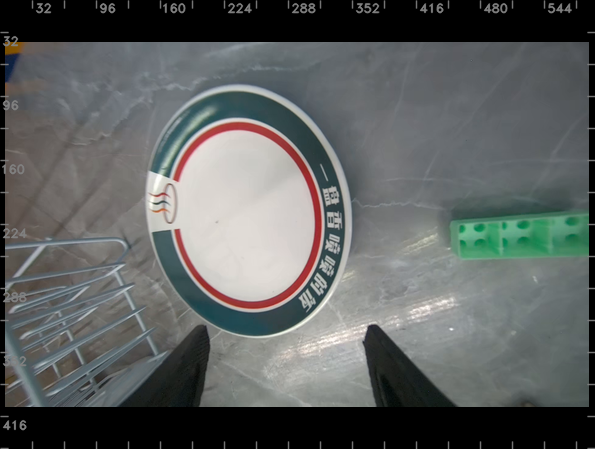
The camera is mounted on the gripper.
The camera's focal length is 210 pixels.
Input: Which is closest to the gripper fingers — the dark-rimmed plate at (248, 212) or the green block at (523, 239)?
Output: the dark-rimmed plate
